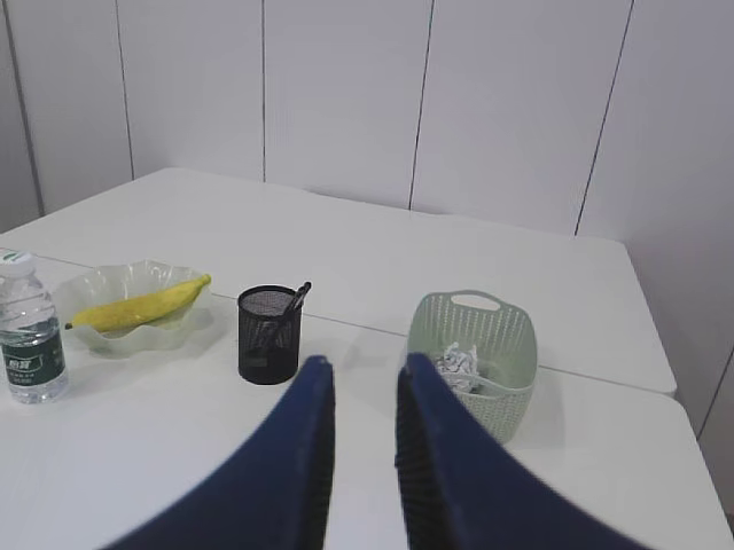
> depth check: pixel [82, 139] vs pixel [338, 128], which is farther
pixel [82, 139]
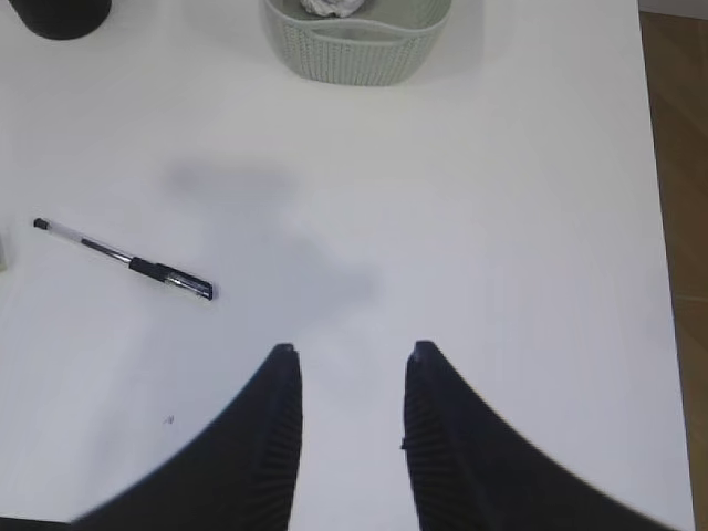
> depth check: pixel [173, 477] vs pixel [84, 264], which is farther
pixel [84, 264]
